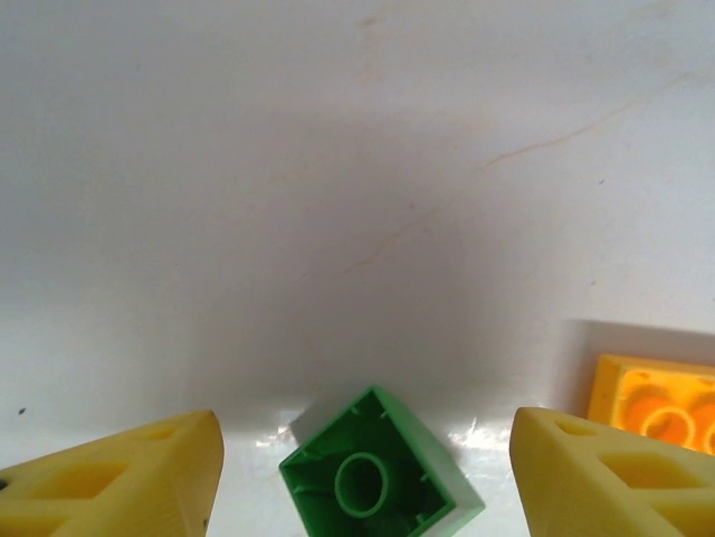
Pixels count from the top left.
Which direction, right or left, do you sweep the orange lego seen at (x=649, y=397) to get it closer to the gripper, as the camera sees it? left
Sweeping your eyes across this photo in one direction, from which side, right or left, should you start so that the small green lego seen at (x=373, y=474) is seen before the orange lego seen at (x=649, y=397)? left
